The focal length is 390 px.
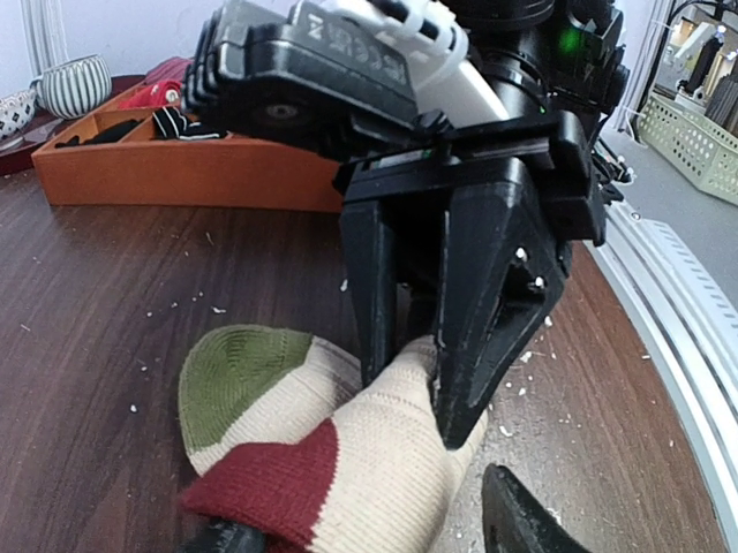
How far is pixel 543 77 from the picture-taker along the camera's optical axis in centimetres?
14.9

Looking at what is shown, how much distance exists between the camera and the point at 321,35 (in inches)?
2.56

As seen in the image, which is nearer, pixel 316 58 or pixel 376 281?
pixel 316 58

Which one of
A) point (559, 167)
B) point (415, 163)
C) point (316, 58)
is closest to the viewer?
point (316, 58)

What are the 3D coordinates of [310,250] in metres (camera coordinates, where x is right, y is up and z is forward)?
(-0.041, 0.022, 0.229)

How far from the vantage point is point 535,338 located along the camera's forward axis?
0.196m

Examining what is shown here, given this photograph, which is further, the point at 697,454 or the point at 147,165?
the point at 147,165

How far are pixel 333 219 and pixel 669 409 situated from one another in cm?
23.8

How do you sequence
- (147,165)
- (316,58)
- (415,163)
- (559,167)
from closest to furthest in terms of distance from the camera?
(316,58) < (559,167) < (415,163) < (147,165)

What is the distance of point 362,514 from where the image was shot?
76mm

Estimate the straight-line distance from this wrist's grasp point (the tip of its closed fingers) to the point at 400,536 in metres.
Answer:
0.017

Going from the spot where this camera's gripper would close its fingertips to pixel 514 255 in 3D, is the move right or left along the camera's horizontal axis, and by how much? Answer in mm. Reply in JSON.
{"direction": "right", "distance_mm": 40}

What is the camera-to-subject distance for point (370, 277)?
13.0 cm

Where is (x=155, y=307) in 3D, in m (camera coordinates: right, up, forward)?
(-0.119, -0.010, 0.183)

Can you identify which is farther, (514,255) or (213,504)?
(514,255)

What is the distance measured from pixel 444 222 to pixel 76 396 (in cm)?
17.6

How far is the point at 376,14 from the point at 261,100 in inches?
1.37

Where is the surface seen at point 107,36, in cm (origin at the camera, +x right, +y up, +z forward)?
(-44.0, 40.7, 42.9)

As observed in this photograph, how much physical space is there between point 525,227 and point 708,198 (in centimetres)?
54.5

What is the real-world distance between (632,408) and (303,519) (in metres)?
0.176

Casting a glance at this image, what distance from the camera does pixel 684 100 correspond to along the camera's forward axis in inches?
31.56

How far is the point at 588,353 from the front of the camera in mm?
191

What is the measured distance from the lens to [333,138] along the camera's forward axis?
0.088m

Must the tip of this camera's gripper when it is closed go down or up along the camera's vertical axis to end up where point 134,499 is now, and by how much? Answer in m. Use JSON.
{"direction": "down", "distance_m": 0.029}

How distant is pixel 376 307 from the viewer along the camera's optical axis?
0.423ft

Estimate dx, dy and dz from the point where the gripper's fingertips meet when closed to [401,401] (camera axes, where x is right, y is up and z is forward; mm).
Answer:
(5, 20, 13)

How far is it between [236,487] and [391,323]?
75 mm
